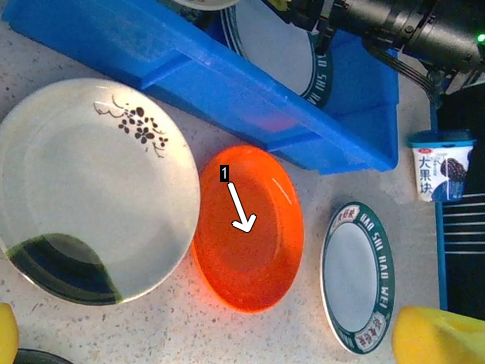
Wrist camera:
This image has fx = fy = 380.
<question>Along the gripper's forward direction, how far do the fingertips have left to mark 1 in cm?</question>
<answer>~23.8 centimeters.</answer>
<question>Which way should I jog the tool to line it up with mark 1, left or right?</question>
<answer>Right.</answer>
